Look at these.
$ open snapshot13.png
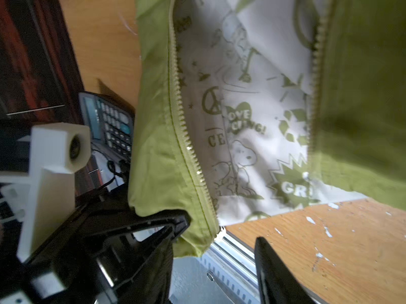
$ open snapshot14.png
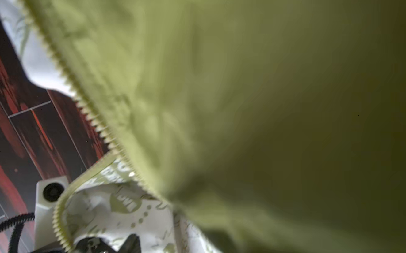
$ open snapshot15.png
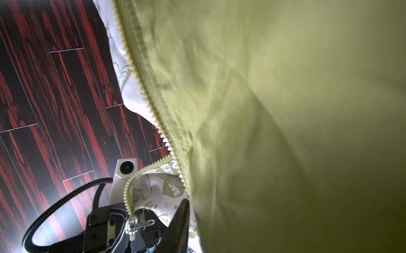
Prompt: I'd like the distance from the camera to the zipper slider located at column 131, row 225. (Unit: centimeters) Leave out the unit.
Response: 16.5

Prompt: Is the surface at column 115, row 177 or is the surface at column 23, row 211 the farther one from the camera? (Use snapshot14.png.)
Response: surface at column 23, row 211

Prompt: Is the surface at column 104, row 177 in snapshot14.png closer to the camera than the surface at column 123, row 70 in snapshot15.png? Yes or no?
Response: no

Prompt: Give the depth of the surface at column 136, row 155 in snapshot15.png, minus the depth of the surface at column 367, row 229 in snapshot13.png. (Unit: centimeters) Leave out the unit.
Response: 51.3

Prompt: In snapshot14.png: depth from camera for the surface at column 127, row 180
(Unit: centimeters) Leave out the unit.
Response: 17.3

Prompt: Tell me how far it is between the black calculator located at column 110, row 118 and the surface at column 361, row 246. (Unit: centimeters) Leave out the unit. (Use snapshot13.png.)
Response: 42.1

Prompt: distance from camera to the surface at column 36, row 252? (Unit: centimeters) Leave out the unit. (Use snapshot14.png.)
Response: 20.2

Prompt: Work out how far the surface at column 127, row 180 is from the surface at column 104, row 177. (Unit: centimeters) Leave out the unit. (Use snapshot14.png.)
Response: 1.9

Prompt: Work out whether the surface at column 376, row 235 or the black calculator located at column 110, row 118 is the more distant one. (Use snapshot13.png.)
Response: black calculator located at column 110, row 118

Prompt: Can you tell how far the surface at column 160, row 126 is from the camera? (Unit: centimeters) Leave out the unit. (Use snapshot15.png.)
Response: 9.0

